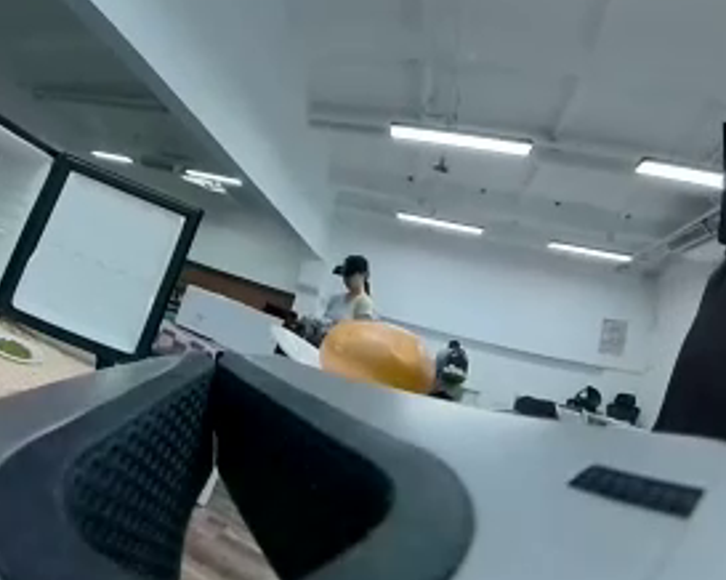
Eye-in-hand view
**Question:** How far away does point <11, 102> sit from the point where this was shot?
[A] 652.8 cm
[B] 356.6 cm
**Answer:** B

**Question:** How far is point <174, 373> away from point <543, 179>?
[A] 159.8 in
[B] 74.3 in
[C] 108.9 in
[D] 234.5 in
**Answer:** D

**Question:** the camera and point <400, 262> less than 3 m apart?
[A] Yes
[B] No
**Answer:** B

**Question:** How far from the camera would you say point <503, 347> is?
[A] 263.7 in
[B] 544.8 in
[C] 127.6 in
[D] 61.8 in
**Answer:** A

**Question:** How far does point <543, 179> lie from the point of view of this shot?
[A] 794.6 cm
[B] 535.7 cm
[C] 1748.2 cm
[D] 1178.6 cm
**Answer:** B

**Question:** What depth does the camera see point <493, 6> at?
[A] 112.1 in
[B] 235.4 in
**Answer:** A

